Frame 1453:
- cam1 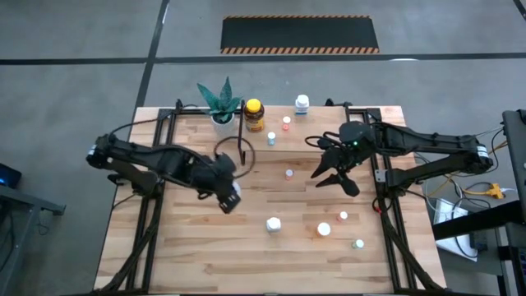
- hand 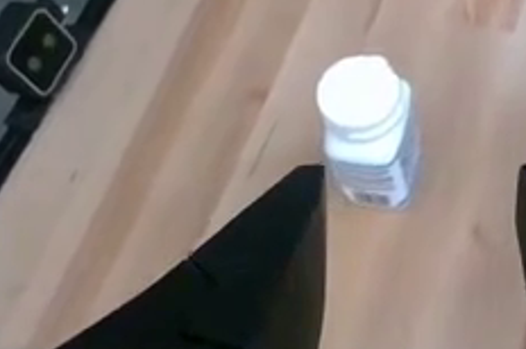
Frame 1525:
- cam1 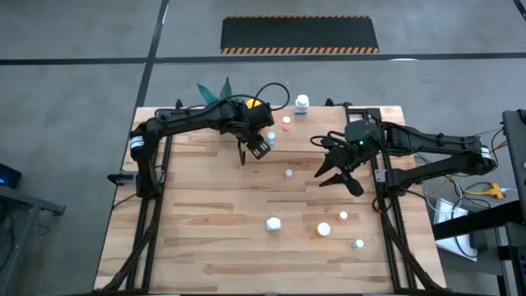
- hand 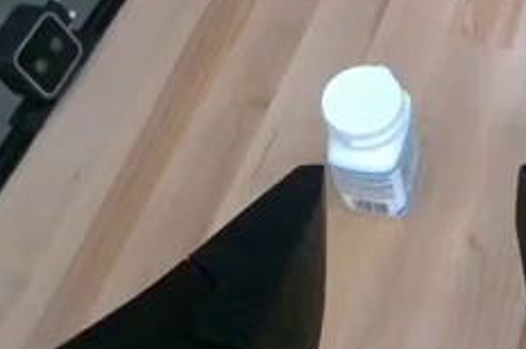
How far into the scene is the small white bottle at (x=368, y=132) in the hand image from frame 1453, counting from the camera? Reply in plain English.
Depth: 33.7 cm.
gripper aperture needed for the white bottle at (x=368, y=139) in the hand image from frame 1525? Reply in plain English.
roughly 4.2 cm
